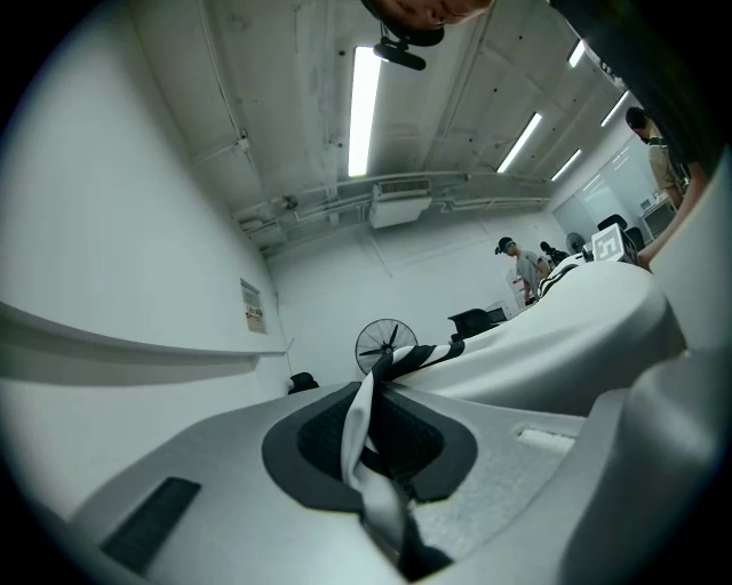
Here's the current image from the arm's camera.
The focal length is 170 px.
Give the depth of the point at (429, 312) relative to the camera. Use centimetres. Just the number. 267.9
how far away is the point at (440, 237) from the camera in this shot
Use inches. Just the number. 126.8
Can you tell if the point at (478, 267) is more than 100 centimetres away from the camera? Yes
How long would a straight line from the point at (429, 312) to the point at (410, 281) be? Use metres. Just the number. 0.599
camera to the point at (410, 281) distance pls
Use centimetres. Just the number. 282.7
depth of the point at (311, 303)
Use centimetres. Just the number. 252.2
